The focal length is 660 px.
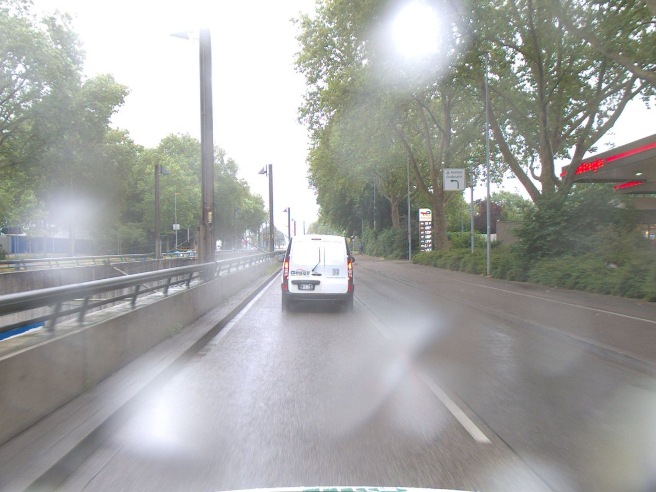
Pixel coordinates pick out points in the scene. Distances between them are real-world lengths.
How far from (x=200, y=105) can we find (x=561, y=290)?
1183 cm

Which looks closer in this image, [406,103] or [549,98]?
[549,98]

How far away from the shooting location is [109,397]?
6057 mm

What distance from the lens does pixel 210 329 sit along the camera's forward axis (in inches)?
443

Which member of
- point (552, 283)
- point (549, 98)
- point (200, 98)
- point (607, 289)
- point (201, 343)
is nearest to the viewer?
point (201, 343)

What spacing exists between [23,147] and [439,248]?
105 ft

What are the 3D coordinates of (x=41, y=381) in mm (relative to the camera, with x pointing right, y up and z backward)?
(-2216, -999, -5094)

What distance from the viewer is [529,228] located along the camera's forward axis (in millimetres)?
25563

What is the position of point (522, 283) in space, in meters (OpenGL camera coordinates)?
(7.03, -1.29, -24.05)

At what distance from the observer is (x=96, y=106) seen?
45.5 metres

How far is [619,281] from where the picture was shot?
17940mm

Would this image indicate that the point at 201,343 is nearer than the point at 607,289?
Yes

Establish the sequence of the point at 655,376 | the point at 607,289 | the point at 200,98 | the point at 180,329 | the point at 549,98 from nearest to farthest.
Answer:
the point at 655,376, the point at 180,329, the point at 200,98, the point at 607,289, the point at 549,98

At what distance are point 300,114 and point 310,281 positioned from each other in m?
36.3

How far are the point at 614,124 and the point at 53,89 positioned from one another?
36.0 m

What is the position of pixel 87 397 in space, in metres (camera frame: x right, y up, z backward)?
(-2.21, -1.33, -6.08)

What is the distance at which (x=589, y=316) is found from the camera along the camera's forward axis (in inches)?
524

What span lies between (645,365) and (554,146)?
27832 mm

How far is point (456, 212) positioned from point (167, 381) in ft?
232

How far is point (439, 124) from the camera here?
195 ft

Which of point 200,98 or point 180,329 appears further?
point 200,98

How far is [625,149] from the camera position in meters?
30.6

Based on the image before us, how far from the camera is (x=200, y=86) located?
15365 mm
